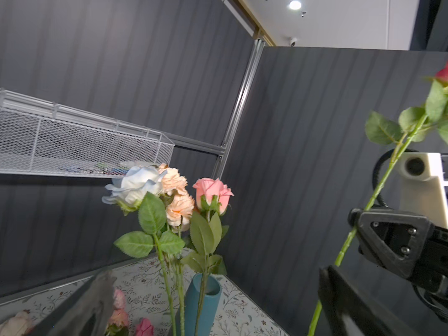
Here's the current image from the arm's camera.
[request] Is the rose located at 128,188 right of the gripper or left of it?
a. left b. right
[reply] a.
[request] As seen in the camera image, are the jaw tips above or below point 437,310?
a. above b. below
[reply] a.
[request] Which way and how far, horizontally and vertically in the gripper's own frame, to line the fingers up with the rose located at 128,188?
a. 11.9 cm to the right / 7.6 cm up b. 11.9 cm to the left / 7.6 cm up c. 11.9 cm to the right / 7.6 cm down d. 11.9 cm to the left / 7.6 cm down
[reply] d.
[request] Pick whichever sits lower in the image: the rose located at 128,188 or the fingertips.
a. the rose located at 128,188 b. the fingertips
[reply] b.
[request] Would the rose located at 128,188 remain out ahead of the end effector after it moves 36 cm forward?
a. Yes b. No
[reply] b.
